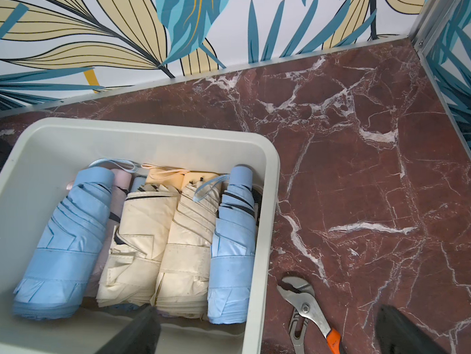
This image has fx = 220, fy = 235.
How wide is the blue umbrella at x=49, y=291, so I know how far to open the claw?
66 mm.

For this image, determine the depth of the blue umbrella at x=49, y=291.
229 mm.

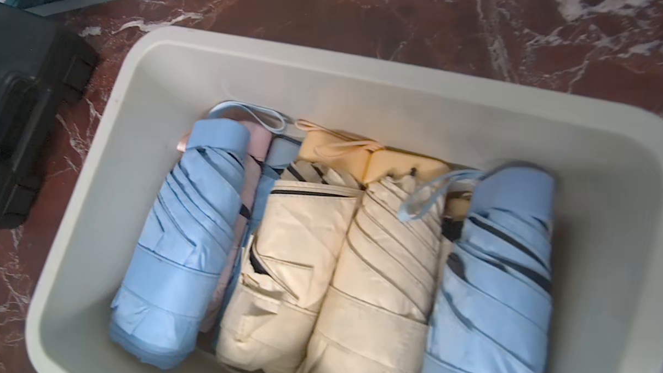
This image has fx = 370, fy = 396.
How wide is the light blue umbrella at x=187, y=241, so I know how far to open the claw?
65 mm.

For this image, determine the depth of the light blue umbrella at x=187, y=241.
240 mm.

